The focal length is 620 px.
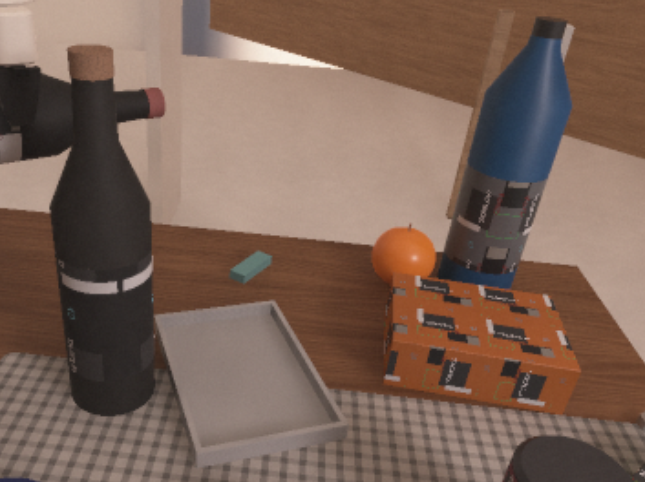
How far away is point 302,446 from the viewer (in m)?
0.52

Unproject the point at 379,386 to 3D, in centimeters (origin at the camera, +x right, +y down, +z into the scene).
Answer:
(5.4, 14.2, 60.8)

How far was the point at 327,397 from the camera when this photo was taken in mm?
557

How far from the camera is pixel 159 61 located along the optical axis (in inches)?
72.44

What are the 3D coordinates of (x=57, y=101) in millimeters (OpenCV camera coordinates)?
(-237, -124, 542)

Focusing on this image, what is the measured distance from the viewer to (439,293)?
26.32 inches

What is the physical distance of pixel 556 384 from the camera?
1.933ft

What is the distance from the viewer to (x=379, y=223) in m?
2.45

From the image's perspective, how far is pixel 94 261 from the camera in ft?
1.47

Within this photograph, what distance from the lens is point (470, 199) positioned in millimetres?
730

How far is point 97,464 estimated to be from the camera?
472 mm
